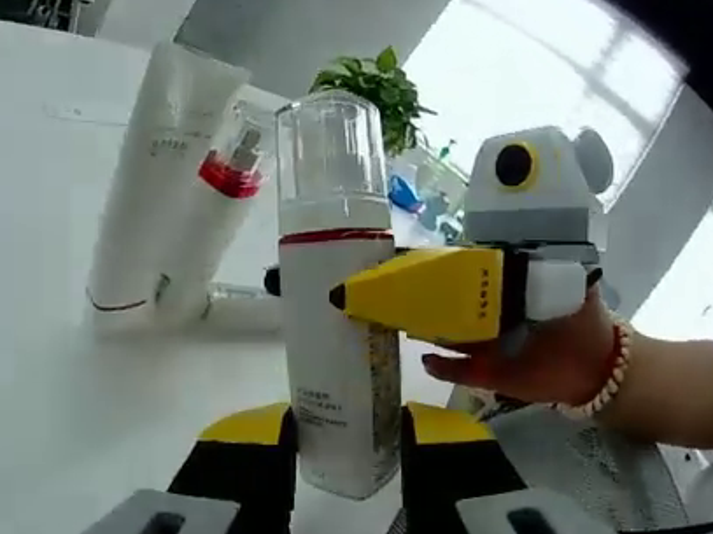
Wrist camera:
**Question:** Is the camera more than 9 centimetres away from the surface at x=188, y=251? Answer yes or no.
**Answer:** Yes

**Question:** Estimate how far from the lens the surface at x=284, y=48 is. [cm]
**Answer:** ~247.5 centimetres

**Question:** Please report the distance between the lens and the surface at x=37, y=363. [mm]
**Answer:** ~153 millimetres

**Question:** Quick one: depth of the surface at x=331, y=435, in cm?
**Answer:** ~10.0 centimetres

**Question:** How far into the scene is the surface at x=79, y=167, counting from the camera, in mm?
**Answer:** ~306 millimetres

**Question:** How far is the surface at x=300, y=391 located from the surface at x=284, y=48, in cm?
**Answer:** ~298.2 centimetres

